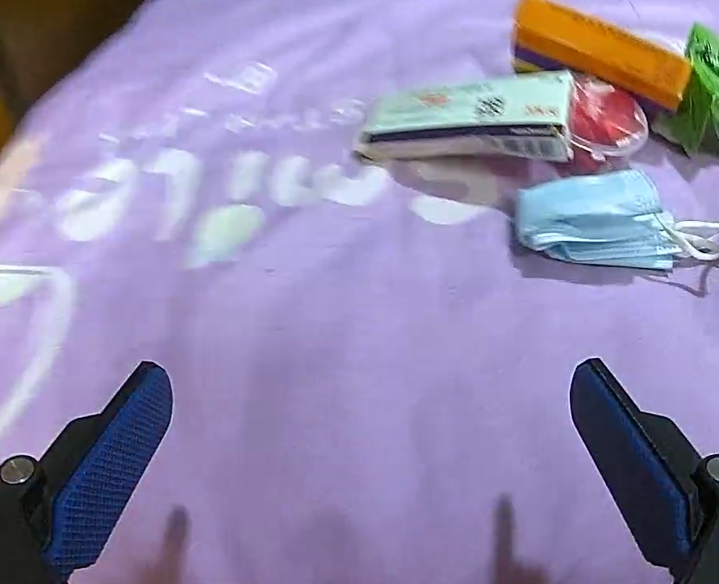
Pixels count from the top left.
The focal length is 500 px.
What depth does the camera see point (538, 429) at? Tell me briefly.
The distance from the camera to point (538, 429) is 16.0 cm.

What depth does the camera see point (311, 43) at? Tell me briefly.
The distance from the camera to point (311, 43) is 34.2 cm.

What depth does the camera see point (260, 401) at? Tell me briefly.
The distance from the camera to point (260, 401) is 17.7 cm.

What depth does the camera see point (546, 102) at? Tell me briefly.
The distance from the camera to point (546, 102) is 20.1 cm.

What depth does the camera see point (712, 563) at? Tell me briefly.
The distance from the camera to point (712, 563) is 4.8 cm.

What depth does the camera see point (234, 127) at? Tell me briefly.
The distance from the camera to point (234, 127) is 28.3 cm.

